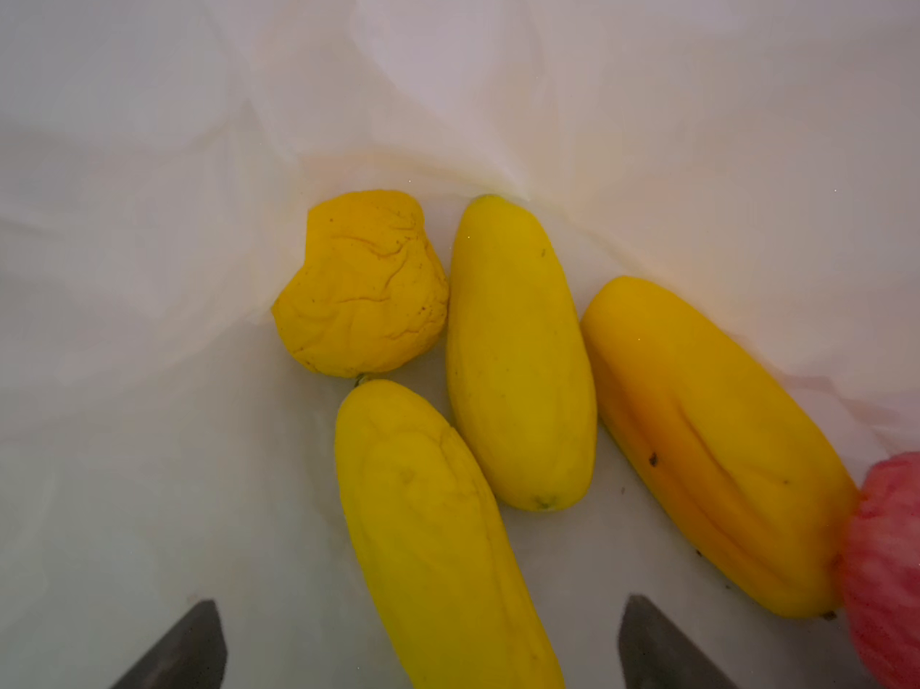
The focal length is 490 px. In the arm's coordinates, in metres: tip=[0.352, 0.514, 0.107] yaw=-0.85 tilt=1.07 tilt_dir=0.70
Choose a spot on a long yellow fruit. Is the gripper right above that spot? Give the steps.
Long yellow fruit: at (449, 571)
Where the gripper would land: (409, 655)
Error right in the image ≈ 0.010 m
Error up in the image ≈ 0.019 m
Image right, in the arm's axes = (cos(yaw), sin(yaw)) = (cos(-0.85), sin(-0.85)) = (0.660, -0.751)
Image up, in the arm's axes = (-sin(yaw), cos(yaw)) = (0.751, 0.660)
Move = error right × image right + error up × image up = 0.010 × (0.660, -0.751) + 0.019 × (0.751, 0.660) = (0.021, 0.005) m
Goal = tip + move = (0.352, 0.514) + (0.021, 0.005) = (0.373, 0.519) m
Length of the move = √(0.021² + 0.005²) = 0.022 m
Lined up (within 0.02 m)? 0.022 ≥ 0.02, so no
